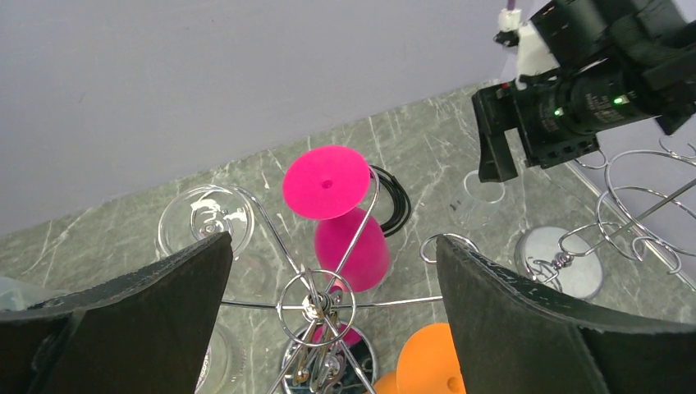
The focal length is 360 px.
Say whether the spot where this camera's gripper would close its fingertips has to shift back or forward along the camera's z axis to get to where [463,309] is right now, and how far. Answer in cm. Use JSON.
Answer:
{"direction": "back", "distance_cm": 3.6}

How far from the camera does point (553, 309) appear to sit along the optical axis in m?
0.07

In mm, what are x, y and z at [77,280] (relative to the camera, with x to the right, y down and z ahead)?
(-451, 136, 587)

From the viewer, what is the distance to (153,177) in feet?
2.24

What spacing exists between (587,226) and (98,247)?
2.966ft

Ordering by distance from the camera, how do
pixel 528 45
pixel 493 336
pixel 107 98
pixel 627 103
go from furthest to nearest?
pixel 107 98 > pixel 528 45 > pixel 627 103 > pixel 493 336

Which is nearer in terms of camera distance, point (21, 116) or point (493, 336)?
point (493, 336)

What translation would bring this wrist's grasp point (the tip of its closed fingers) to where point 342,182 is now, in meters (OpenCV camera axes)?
(0.002, -0.031, 0.149)

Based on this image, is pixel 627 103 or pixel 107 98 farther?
pixel 107 98

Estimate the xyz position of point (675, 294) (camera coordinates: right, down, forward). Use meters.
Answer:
(0.571, 0.165, 0.611)

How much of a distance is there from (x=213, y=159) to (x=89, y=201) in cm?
23.8

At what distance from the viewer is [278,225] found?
25.91 inches

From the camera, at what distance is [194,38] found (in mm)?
524

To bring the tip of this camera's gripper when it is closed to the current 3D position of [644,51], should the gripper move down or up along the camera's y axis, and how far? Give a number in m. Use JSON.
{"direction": "up", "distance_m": 0.120}

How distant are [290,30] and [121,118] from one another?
310 mm

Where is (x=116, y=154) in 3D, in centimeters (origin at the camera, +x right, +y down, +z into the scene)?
(-40.2, -7.8, 61.2)

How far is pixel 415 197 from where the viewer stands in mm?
702

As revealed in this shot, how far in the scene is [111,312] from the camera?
0.242 ft

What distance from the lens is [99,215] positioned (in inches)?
25.82

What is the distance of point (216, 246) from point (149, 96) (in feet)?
1.76

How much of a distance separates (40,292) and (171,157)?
318mm

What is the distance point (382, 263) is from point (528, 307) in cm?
32.6

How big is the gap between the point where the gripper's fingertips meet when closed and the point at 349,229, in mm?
202

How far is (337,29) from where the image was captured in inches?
24.16

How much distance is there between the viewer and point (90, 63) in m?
0.49

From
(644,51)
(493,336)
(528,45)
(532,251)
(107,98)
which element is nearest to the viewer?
(493,336)

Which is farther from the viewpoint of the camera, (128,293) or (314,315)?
(314,315)
